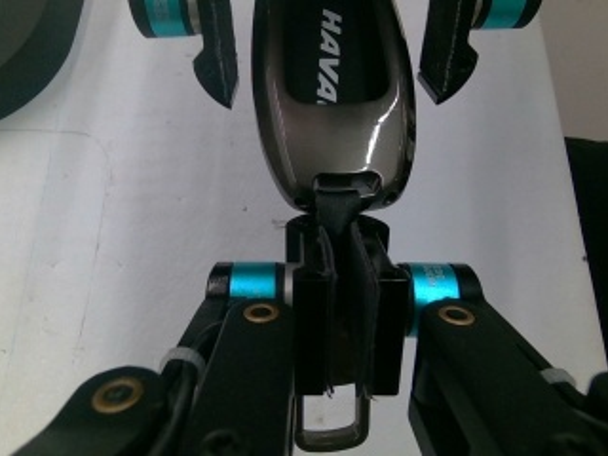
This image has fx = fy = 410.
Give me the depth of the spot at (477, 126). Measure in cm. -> Approx. 24.5cm
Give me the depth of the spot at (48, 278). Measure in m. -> Approx. 0.219m
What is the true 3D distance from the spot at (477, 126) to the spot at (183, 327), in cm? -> Approx. 20.2cm
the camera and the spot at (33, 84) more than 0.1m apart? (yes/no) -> Yes
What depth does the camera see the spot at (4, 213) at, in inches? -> Approx. 9.0in
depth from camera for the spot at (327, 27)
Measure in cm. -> Approx. 10.0cm
